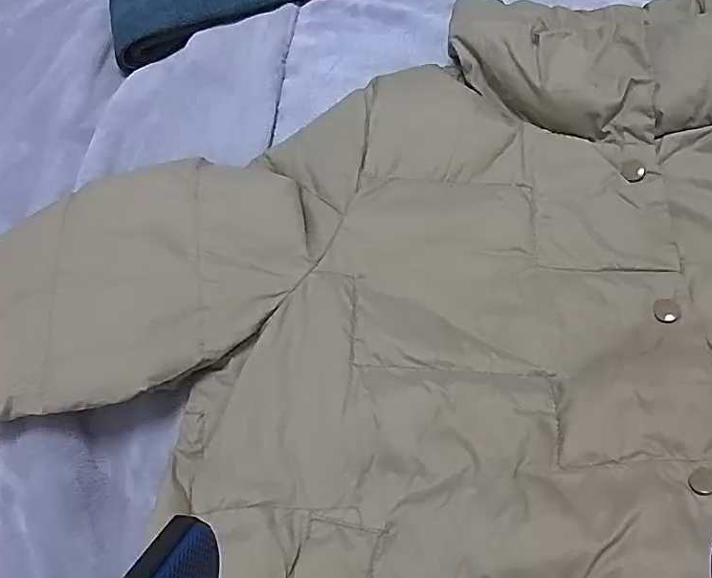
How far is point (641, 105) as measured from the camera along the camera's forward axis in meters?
0.338

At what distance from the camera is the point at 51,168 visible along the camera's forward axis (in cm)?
44.2

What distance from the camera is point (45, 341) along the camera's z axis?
0.315 meters

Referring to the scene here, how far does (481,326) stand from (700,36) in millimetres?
253

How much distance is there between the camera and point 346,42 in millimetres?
473

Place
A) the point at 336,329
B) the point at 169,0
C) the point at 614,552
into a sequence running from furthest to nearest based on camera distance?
the point at 169,0
the point at 336,329
the point at 614,552

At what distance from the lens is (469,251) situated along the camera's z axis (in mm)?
328

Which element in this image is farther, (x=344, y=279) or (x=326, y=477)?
(x=344, y=279)

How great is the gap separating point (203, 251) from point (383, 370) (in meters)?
0.130

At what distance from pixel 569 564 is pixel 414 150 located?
25.5cm

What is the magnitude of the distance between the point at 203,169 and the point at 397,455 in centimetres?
22.8

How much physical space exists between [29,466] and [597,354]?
33.4cm

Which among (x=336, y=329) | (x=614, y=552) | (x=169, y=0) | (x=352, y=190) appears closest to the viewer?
(x=614, y=552)

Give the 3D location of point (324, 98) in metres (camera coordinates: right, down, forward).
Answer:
(-0.027, -0.148, 0.443)

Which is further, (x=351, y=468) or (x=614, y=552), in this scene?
(x=351, y=468)

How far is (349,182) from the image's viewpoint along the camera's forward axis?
36.1cm

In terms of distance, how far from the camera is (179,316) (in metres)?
0.316

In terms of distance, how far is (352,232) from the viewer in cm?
34.3

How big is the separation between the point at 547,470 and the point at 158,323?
0.707ft

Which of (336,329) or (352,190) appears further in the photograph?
(352,190)

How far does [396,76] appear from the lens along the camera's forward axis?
15.57 inches

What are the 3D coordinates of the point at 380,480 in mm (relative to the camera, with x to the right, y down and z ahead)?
(10, 90, 267)

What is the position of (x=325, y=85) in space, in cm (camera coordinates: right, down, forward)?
(-2.8, -16.1, 45.1)
